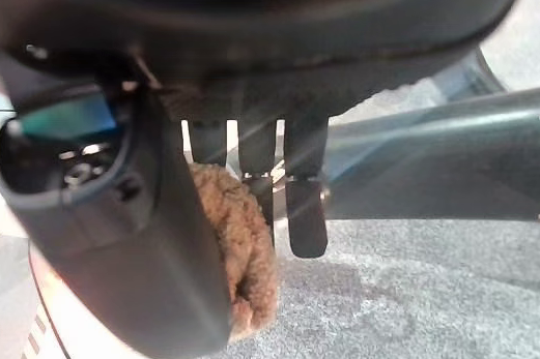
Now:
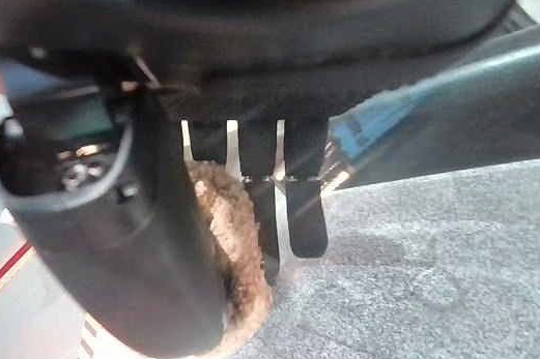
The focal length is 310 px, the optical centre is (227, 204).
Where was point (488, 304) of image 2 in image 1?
[422, 344]
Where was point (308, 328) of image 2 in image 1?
[255, 348]
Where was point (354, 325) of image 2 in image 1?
[299, 349]
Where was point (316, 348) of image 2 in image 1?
out of view
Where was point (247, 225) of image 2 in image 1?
moved
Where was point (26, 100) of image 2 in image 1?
on the gripper
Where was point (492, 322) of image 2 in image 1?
out of view
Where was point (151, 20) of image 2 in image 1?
on the gripper
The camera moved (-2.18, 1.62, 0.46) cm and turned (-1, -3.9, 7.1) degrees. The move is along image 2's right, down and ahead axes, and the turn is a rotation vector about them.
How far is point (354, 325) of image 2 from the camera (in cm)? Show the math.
Same point in image 1: (299, 349)
Lens distortion: small
Corrected for the turn = (299, 349) rotated by (1, 3.9, -7.1) degrees = (338, 334)
Parallax in x = 338 - 354 = -16 px
Pixels from centre = 338 - 227 = 111 px
Depth = (focal length × move right - pixels from centre × move ahead) / parallax = (310 × (-2.18) - 111 × 0.46) / (-16) = (-675.8 - 51.06) / (-16) = -726.86 / (-16) = 45.4 cm
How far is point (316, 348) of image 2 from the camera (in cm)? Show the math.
Same point in image 1: out of view, so can't triangulate
Estimated depth ≈ 47.0 cm
